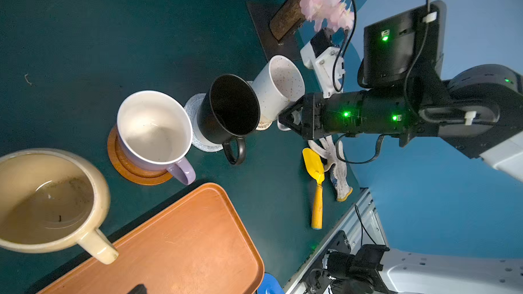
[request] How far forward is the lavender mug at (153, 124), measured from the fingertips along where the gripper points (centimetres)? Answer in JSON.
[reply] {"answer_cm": 21.6}
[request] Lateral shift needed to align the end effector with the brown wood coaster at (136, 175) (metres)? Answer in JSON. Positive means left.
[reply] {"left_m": 0.164}
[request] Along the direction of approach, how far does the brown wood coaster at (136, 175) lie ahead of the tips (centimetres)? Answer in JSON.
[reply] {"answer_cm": 19.6}
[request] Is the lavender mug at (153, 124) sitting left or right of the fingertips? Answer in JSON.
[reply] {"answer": "left"}
